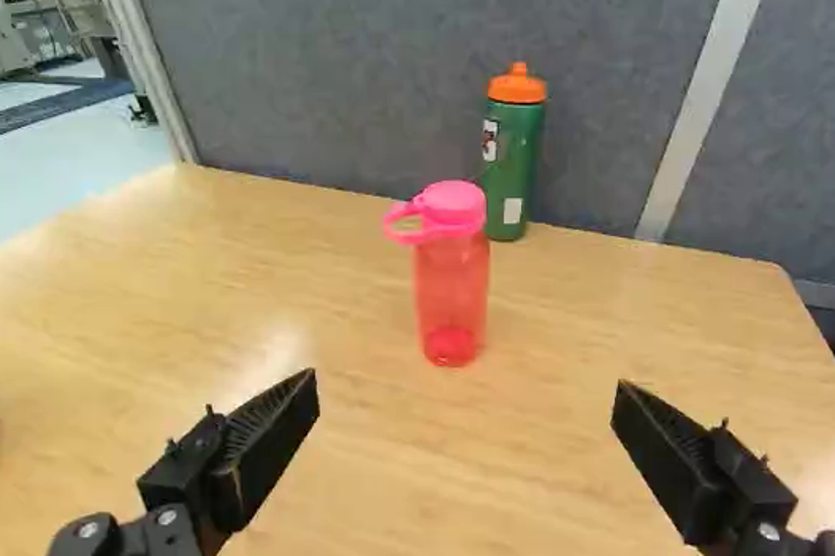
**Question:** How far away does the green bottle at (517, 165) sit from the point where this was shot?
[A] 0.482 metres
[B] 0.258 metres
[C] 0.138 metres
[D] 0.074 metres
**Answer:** [A]

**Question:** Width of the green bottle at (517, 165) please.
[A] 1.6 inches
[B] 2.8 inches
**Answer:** [B]

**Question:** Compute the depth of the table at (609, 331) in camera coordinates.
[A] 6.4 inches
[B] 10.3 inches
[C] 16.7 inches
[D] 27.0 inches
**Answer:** [C]

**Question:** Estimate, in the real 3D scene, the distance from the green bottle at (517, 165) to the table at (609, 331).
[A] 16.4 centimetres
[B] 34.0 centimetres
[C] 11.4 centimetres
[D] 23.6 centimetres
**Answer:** [D]

